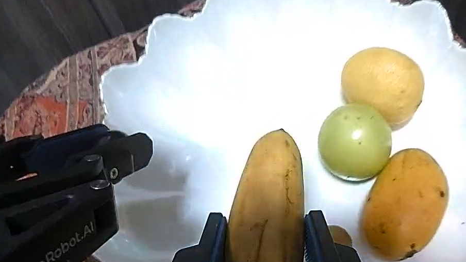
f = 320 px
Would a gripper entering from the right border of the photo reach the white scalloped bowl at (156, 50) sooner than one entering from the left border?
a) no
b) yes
a) no

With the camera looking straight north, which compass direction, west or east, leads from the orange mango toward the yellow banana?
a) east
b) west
b) west

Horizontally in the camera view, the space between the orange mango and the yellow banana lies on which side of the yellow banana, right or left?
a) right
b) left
a) right

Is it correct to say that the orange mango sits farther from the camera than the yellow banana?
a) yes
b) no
a) yes

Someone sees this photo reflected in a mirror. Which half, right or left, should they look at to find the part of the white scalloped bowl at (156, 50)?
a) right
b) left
a) right

